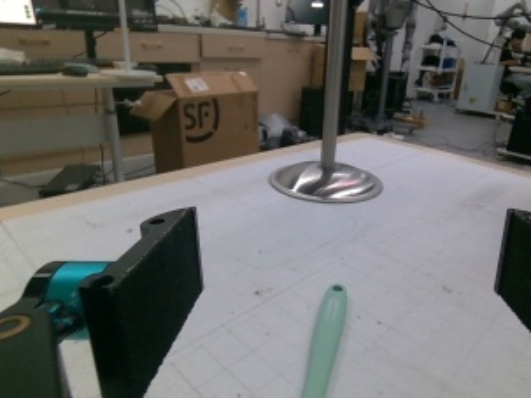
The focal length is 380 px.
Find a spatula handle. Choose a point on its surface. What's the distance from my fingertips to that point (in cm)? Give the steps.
Where the fingertips would meet: pixel (344, 235), depth ≈ 11.4 cm
Spatula handle: pixel (323, 342), depth ≈ 23.3 cm
Forward = object depth - fingertip depth = 23.3 - 11.4 = 11.9 cm
Right of the fingertips ≈ -0.3 cm
Down from the fingertips ≈ 7.4 cm
Straight-line distance = √(forward² + right² + down²) = √(11.9² + (-0.3)² + 7.4²) = 14.0 cm
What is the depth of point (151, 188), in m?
0.454
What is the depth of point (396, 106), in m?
4.280
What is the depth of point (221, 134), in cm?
202.6
